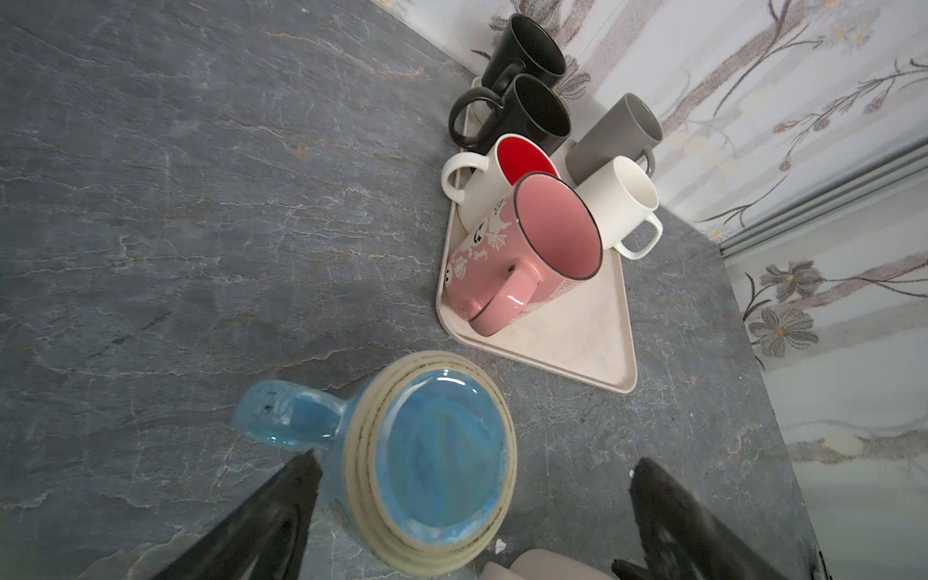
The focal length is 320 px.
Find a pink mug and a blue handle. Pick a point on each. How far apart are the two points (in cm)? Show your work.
Pink mug: pixel (529, 252), depth ≈ 21.2 cm
Blue handle: pixel (288, 415), depth ≈ 13.1 cm
Offset across the image ≈ 13.2 cm
Depth offset = 21.2 − 13.1 = 8.1 cm
Total distance = √(offset across the image² + depth offset²) = √(13.2² + 8.1²) = 15.5 cm
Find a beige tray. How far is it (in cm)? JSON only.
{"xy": [572, 337], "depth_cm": 37.3}
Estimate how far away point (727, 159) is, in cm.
63.2
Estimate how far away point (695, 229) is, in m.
0.711
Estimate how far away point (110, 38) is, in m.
0.239
